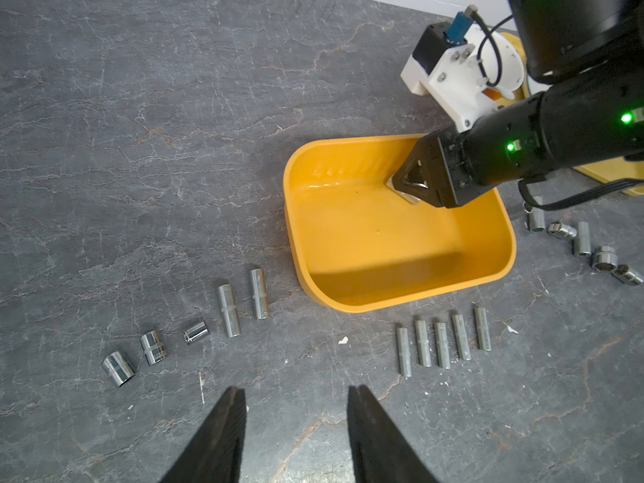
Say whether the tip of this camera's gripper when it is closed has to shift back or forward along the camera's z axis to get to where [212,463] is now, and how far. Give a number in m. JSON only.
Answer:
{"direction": "back", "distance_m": 0.036}

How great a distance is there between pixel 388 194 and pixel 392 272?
0.097 metres

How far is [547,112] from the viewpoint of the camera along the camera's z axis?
0.659ft

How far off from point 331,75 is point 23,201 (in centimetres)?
39.6

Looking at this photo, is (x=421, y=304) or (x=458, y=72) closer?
(x=458, y=72)

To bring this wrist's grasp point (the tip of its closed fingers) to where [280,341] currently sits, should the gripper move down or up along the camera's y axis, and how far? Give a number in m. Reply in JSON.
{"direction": "down", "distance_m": 0.045}

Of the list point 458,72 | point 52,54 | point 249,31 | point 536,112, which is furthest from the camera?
point 249,31

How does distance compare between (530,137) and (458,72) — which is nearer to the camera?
(530,137)

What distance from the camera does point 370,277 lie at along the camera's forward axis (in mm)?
322

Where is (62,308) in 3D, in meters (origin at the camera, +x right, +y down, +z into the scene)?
(-0.237, 0.057, 0.224)

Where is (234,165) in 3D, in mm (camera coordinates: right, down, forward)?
(-105, -84, 314)

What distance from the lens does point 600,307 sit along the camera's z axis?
1.368 feet

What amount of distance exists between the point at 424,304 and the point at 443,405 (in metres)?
0.101

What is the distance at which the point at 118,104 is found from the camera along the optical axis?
294 millimetres

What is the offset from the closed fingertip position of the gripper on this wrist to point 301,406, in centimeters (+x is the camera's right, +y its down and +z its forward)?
(-1.2, 10.0, 16.7)

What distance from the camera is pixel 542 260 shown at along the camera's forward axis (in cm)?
41.3

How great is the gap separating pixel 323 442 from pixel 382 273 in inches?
6.85

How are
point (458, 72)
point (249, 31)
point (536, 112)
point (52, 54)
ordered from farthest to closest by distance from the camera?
point (249, 31) → point (52, 54) → point (458, 72) → point (536, 112)

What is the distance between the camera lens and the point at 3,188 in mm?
235

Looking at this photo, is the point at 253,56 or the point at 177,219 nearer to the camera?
the point at 177,219

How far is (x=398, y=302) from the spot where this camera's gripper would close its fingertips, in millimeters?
165

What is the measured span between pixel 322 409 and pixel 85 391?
0.214 metres

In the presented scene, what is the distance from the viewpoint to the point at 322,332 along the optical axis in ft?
0.949

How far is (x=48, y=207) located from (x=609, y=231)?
0.754m

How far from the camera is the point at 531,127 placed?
212 mm

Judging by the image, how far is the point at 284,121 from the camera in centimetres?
35.4

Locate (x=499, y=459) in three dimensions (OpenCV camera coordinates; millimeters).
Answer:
(188, 219, 307)
